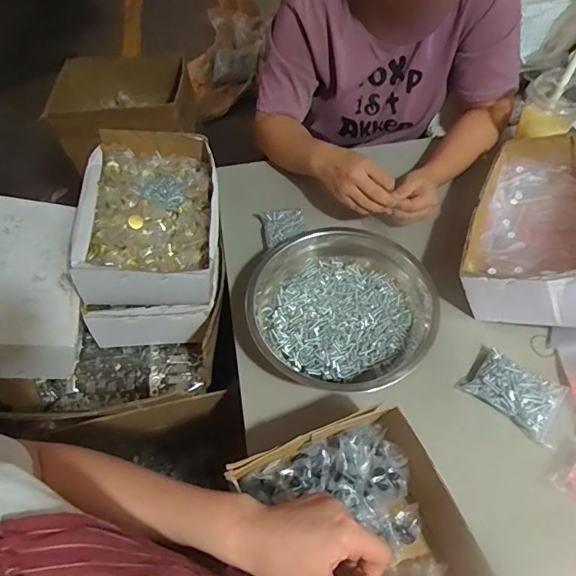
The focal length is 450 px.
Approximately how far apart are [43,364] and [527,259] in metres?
0.714

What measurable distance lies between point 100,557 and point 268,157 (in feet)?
2.385

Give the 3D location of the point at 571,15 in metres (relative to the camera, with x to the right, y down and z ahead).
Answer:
(0.606, -0.584, 0.964)

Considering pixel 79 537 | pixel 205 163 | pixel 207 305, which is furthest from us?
pixel 205 163

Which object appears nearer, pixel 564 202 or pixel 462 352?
pixel 462 352

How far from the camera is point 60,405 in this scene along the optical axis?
72.7 centimetres

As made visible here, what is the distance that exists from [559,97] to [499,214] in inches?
8.15

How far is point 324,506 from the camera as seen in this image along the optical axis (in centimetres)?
37.8

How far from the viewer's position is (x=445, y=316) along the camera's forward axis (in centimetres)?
63.7

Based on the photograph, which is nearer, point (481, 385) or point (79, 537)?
point (79, 537)

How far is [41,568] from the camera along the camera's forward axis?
221mm

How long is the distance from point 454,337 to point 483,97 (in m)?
0.430

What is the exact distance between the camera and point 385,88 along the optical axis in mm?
804

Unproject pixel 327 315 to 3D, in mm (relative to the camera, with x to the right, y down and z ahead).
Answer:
(57, 39, 647)

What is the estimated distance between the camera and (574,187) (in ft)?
2.265

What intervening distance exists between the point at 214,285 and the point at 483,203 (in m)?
0.421

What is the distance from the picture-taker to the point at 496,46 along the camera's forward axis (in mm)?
717

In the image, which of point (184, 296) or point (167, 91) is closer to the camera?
point (184, 296)

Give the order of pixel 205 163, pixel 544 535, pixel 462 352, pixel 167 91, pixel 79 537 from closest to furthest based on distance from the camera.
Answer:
pixel 79 537, pixel 544 535, pixel 462 352, pixel 205 163, pixel 167 91

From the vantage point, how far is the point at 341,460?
474mm

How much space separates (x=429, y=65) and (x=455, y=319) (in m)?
0.437

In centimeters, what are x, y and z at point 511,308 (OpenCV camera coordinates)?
(29.9, 2.8, 60.4)

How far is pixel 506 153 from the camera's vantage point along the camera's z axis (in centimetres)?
72.2
